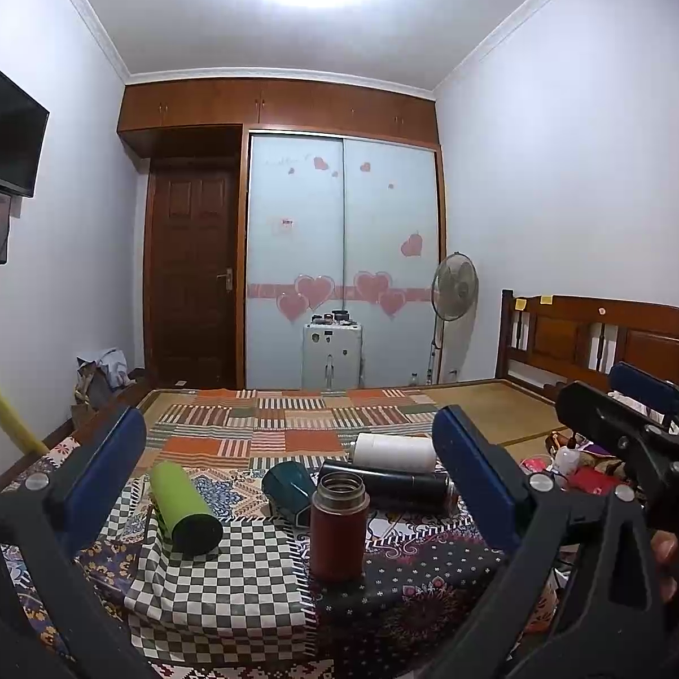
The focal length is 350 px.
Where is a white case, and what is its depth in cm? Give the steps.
Location: (332, 355)
Endpoints: (302, 356), (360, 357)
Span in pixels = √((360 - 302)² + (357 - 356)²) = 58 px
Actual span ≈ 36.8 cm
Depth = focal length · actual span / span in pixels = 350 · 36.8 / 58 = 222.1 cm
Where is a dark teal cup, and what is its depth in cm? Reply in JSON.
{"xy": [290, 489], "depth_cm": 42.5}
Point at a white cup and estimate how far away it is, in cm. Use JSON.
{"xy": [394, 452], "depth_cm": 49.6}
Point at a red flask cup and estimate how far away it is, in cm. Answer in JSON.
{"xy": [338, 527], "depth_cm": 29.1}
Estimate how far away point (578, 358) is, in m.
1.164
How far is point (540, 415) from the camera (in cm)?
116.8
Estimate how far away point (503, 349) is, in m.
1.758
